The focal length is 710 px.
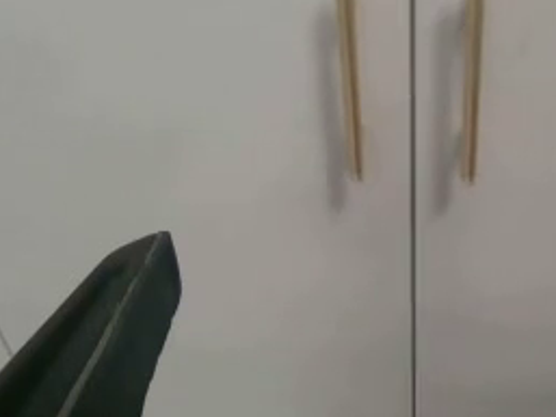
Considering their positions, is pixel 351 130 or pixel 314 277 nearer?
pixel 351 130

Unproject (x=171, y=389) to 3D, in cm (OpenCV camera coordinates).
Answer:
(-10.9, 19.1, 75.7)

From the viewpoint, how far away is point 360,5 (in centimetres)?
49.2

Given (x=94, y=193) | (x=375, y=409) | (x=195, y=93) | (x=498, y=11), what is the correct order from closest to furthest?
(x=498, y=11)
(x=195, y=93)
(x=94, y=193)
(x=375, y=409)

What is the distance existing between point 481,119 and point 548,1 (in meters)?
0.096

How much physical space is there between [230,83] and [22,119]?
0.559 ft

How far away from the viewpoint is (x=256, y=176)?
587mm

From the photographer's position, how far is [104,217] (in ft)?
2.093

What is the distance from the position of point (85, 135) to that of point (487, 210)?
324mm

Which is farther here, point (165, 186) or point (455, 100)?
point (165, 186)

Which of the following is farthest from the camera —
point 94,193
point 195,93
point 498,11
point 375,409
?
point 375,409

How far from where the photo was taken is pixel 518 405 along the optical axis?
69.3cm

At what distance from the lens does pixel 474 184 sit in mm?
554

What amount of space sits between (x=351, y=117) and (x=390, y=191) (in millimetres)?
87

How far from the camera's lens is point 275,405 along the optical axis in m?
0.751

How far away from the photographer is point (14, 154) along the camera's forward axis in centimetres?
61.7

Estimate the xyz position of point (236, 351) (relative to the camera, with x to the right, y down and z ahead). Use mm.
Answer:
(-39, 142, 711)

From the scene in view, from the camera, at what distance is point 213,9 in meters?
0.515

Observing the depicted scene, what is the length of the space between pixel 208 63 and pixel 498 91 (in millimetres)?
209

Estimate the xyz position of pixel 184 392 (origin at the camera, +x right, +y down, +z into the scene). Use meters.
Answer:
(-0.096, 0.194, 0.759)

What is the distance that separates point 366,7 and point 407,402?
1.356 ft

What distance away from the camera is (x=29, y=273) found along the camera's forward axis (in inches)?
27.26
